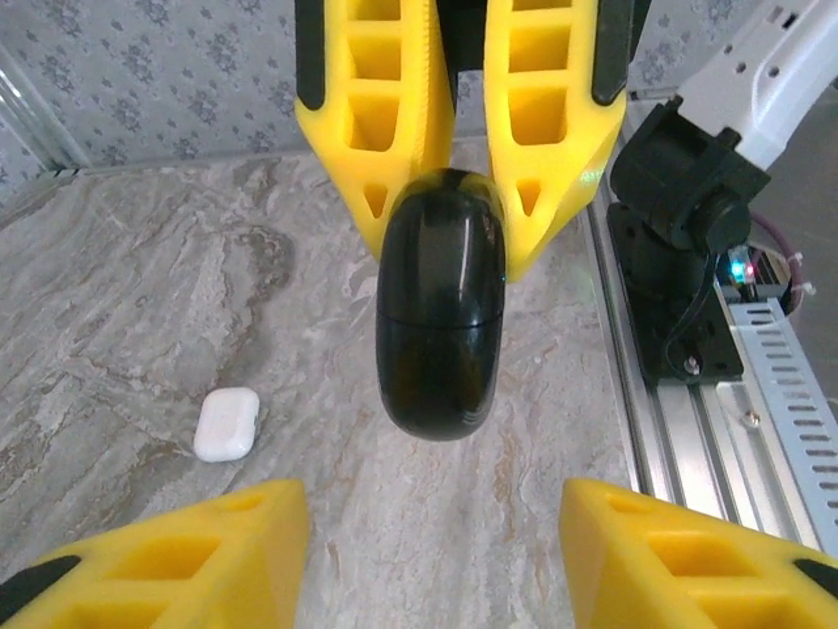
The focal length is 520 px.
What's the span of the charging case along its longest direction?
~48mm
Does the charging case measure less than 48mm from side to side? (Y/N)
Y
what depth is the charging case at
~83mm
